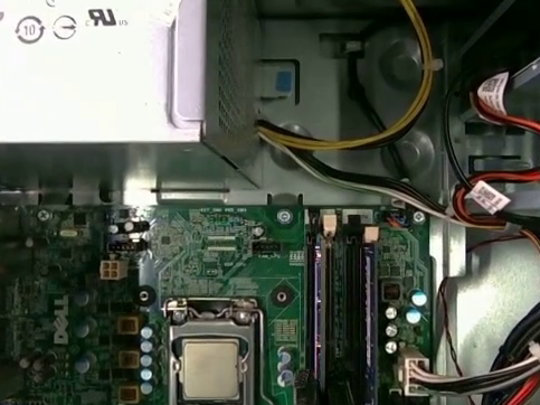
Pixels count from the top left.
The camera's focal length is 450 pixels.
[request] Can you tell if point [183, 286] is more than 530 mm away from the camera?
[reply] no
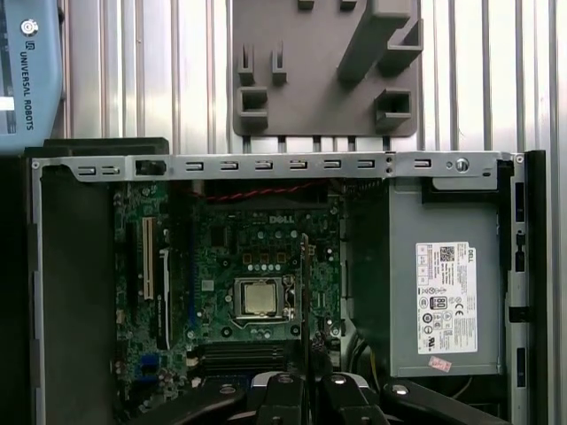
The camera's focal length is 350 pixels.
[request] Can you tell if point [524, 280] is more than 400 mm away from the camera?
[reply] no
